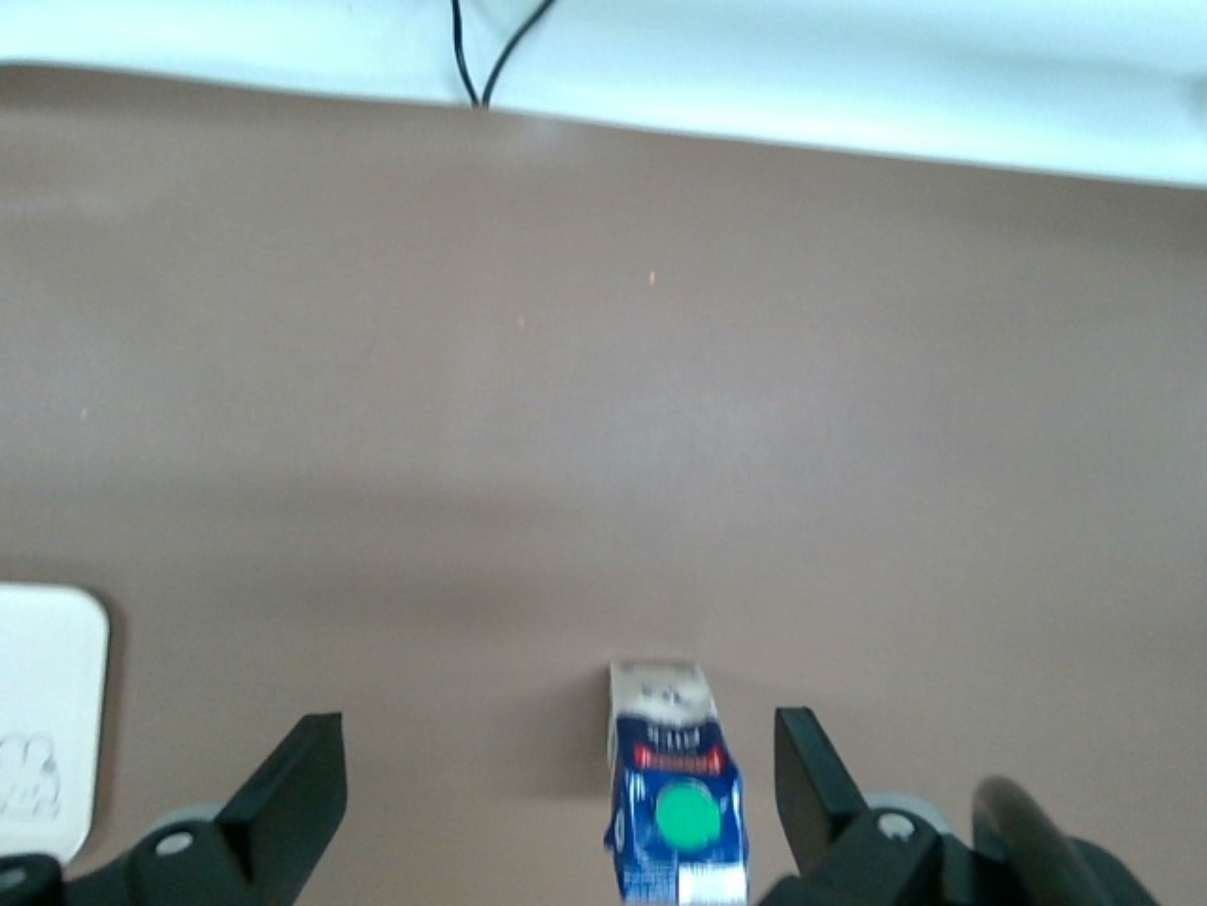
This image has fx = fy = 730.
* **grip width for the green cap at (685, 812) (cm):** 3.6
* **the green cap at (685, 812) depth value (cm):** 40.4
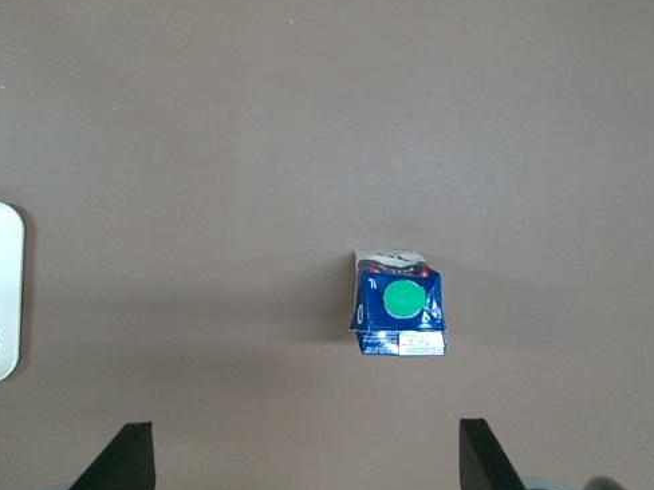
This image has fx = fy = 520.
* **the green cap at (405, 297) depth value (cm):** 43.8
